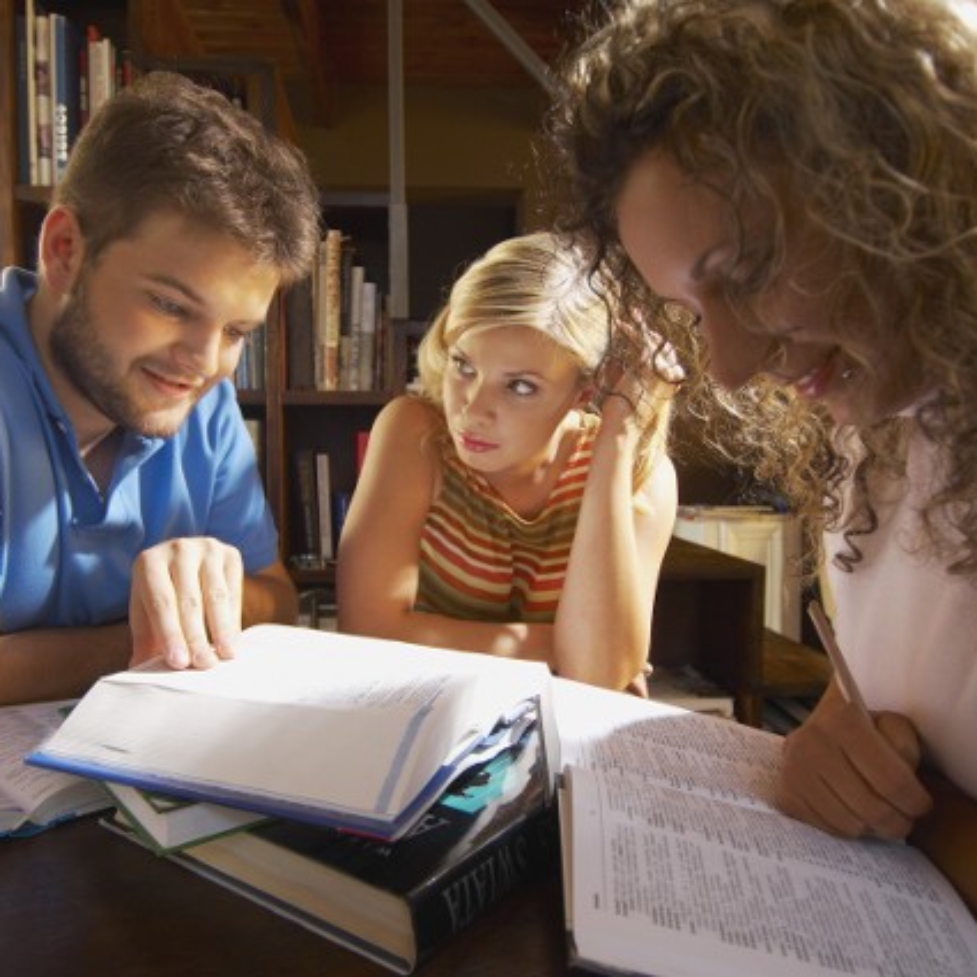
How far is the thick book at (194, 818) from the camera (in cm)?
52.4
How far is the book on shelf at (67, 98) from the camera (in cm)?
178.2
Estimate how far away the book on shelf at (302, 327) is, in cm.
203.5
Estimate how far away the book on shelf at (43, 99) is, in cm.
177.5
